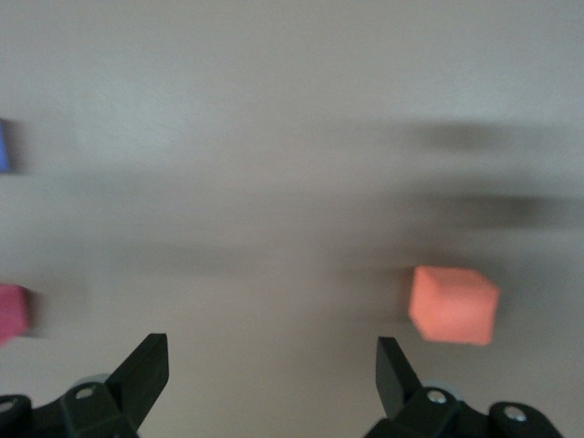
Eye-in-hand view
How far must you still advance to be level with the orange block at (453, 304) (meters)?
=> That'd be 0.176 meters.
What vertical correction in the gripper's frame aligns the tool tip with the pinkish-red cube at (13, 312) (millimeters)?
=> You'd move 68 millimeters down.
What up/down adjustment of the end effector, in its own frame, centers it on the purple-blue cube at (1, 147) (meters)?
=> Move 0.127 meters up.
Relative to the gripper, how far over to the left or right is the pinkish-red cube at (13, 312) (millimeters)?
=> I'd say 330 millimeters left.
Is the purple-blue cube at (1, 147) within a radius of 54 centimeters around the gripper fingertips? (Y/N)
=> Y
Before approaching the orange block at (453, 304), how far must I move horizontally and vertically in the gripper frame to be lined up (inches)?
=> It's 6.5 inches right and 1.3 inches down in the gripper's frame.
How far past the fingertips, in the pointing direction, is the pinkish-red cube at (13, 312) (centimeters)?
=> 25.3 centimeters more.
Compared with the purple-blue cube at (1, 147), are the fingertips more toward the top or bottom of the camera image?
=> The fingertips are nearer the bottom of the camera image than the purple-blue cube at (1, 147).
